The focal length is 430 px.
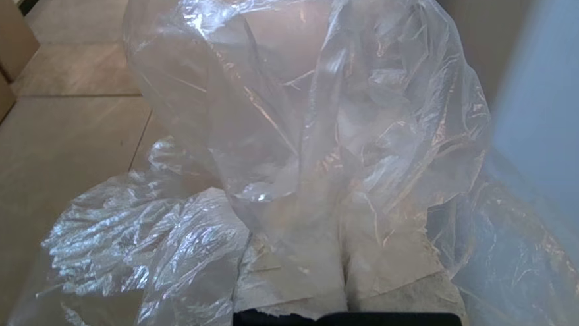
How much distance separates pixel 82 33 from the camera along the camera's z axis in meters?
1.37

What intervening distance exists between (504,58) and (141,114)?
87.1cm

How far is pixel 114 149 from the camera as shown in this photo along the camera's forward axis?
3.407ft

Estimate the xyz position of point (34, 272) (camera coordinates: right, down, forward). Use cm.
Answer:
(-48.7, 21.0, 82.4)

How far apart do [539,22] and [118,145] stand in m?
0.92

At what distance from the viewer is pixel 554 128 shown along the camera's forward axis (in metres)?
0.45

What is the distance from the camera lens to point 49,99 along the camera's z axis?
3.843 ft

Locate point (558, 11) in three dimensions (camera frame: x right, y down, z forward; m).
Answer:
(0.274, -0.154, 0.424)

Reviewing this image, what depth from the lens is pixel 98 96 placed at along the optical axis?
116.6 centimetres

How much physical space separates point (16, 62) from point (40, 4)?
16.57 inches

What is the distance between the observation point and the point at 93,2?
1502mm

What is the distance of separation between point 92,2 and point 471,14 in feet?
4.43

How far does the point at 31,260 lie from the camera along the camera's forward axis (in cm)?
86.2

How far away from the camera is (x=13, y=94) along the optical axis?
1.17 meters

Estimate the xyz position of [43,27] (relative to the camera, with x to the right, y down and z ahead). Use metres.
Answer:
(-0.834, -0.457, 1.411)

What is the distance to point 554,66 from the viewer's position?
43.8cm
